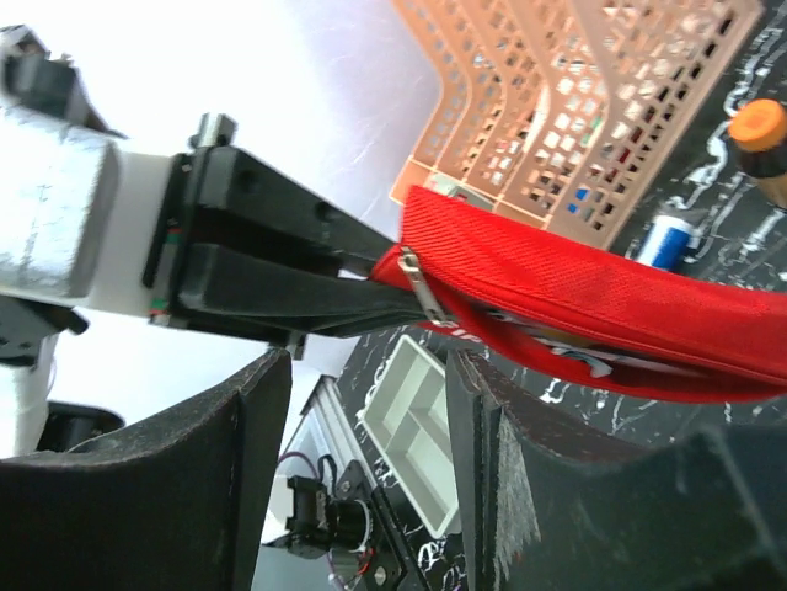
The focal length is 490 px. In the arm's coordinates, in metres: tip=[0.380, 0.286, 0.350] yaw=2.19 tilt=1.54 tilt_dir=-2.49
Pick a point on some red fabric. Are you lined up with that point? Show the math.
Red fabric: at (722, 331)
Where the gripper would land, going straight down: (784, 505)
Gap right in the image ≈ 0.067 m (measured in the arm's xy plane; from this camera angle, the point appears left of the landing spot)
Gap up in the image ≈ 0.011 m
Image right, in the arm's axes = (cos(yaw), sin(yaw)) = (cos(2.19), sin(2.19)) = (-0.580, 0.814)
Image up, in the arm's axes = (-sin(yaw), cos(yaw)) = (-0.814, -0.580)
Move = gap right × image right + gap up × image up = 0.067 × (-0.580, 0.814) + 0.011 × (-0.814, -0.580) = (-0.048, 0.048) m
New position = tip + move = (0.380, 0.286) + (-0.048, 0.048) = (0.332, 0.334) m
Distance to move = √((-0.048)² + 0.048²) = 0.068 m
Lined up (within 0.02 m)? 0.068 ≥ 0.02, so no
